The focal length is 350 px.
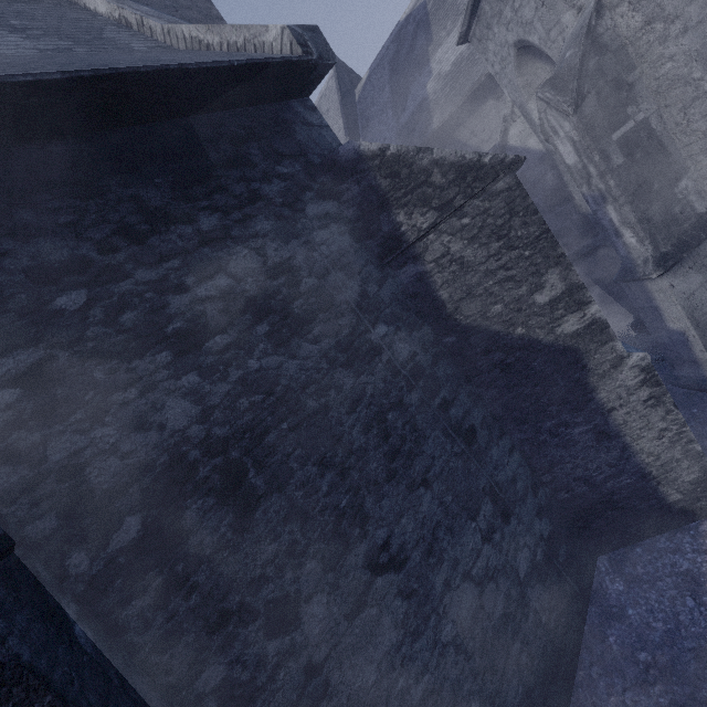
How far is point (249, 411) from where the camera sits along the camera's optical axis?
273 cm

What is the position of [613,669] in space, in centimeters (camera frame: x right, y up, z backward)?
(272, -331, -370)

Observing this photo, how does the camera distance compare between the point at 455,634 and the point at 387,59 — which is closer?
the point at 455,634

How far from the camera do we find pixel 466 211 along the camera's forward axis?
3.76 metres

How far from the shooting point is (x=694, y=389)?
587 centimetres

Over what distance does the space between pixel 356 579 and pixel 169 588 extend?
137 centimetres

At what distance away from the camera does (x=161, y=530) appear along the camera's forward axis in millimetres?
2215

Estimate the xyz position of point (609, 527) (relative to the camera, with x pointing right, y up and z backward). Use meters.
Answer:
(3.31, -2.25, -4.58)

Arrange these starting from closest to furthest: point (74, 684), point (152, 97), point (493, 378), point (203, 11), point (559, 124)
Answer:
point (74, 684), point (152, 97), point (493, 378), point (559, 124), point (203, 11)

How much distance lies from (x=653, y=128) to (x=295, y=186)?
17.1 ft

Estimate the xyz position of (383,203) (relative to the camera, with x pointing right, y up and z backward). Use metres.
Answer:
(0.33, 1.63, -3.85)

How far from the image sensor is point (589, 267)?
8.14m

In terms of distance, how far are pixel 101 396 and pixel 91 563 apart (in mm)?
958

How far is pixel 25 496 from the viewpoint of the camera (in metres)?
1.93

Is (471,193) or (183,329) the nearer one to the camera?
(183,329)

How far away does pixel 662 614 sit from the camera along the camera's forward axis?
382 centimetres

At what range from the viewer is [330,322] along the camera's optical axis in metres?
3.41

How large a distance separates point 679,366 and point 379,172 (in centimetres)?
587

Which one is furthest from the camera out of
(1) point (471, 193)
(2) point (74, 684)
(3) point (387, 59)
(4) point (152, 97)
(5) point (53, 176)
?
(3) point (387, 59)

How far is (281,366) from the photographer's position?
2.99m

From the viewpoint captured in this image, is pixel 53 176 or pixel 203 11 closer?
pixel 53 176

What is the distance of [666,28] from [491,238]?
157 inches

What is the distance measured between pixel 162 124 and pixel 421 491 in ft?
13.2
